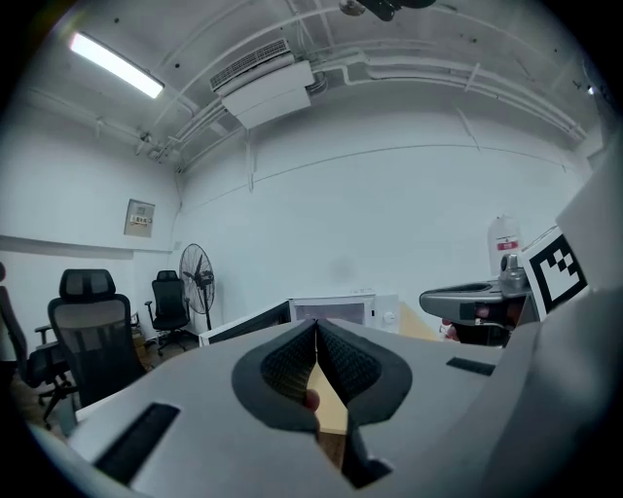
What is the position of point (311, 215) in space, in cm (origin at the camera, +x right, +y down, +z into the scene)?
(-0.3, -30.8, 133.4)

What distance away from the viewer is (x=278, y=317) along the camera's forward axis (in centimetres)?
48.7

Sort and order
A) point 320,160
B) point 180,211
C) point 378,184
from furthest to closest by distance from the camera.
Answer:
point 180,211 > point 320,160 > point 378,184

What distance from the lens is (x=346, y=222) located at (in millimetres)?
1238

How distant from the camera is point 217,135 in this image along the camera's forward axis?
1703 millimetres

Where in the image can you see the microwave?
(340, 310)

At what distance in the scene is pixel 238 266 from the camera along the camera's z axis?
1.54 m

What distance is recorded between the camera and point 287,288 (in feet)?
4.43

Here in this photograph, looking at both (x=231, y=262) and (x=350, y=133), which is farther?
(x=231, y=262)

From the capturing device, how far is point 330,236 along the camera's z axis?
126.9 cm

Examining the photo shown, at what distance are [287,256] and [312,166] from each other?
93.2cm

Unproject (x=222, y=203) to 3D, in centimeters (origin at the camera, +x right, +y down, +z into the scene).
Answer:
(-117.8, -59.1, 171.4)

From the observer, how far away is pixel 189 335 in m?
1.83

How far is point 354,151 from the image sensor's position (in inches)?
49.54

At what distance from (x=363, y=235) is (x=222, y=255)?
1.60 meters

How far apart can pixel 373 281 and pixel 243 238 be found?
1.38 metres

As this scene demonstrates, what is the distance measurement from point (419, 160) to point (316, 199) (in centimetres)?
105.6

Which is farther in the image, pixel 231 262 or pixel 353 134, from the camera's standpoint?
pixel 231 262
